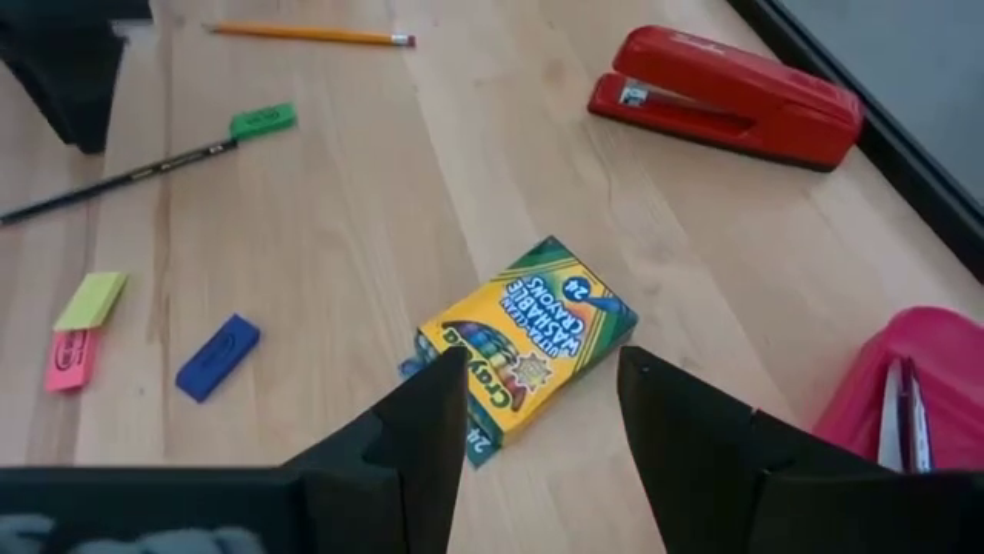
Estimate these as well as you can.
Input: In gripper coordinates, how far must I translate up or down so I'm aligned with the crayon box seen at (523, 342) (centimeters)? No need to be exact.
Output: 7cm down
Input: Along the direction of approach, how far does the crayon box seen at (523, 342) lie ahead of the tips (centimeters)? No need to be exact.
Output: Around 14cm
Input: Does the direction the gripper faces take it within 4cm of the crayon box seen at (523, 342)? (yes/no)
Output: No
